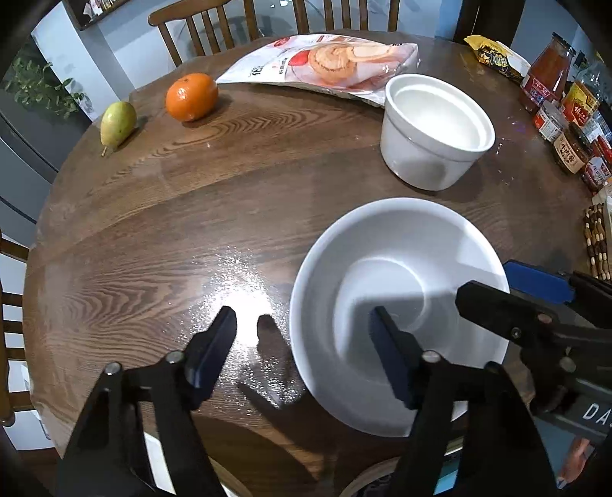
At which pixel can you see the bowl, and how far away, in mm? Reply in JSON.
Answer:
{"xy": [398, 275], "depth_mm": 140}

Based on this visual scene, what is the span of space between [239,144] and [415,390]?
0.220 m

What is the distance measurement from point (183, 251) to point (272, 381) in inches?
4.54

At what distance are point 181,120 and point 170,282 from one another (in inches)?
7.00

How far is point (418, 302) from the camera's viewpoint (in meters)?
0.138

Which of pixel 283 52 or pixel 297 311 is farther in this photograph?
pixel 283 52

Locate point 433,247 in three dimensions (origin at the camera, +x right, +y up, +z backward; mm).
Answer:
(74, 2, -124)

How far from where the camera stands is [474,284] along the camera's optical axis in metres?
0.087

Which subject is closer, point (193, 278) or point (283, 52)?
point (193, 278)

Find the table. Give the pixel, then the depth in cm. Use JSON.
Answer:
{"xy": [191, 214], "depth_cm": 17.4}

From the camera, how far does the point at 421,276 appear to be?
0.138 metres

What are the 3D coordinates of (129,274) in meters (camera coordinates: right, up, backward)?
(-0.156, -0.022, -0.162)

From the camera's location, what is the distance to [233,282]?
6.04 inches

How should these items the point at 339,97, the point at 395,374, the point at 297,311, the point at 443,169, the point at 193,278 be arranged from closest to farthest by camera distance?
the point at 395,374, the point at 297,311, the point at 443,169, the point at 193,278, the point at 339,97

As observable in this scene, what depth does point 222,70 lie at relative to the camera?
25.8 centimetres

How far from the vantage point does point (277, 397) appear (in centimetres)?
12.7

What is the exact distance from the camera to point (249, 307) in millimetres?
147

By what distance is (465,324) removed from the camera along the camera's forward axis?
11.5 cm

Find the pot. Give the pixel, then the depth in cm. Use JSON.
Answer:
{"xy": [436, 130], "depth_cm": 15.7}

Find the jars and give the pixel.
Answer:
(570,149)

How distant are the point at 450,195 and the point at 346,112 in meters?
0.126
